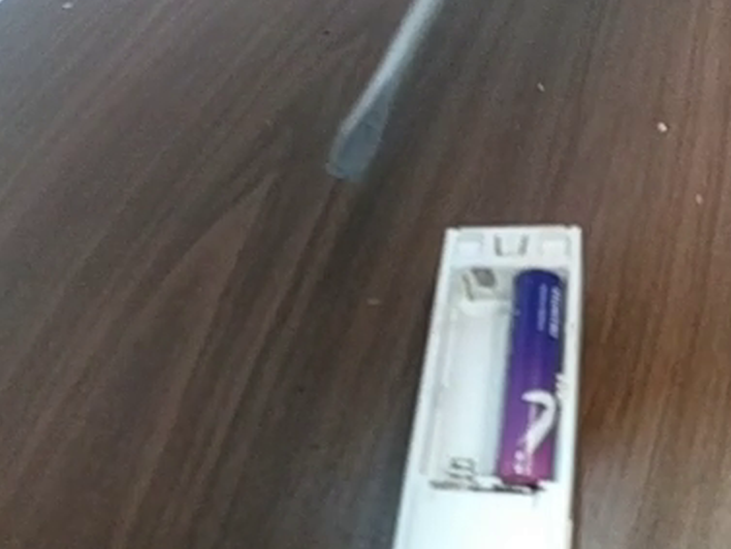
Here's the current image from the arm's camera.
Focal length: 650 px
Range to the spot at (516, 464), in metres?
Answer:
Maybe 0.106 m.
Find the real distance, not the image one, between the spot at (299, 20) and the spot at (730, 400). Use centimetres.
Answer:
Approximately 23.1 cm.
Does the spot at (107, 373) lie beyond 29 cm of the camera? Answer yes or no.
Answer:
No.
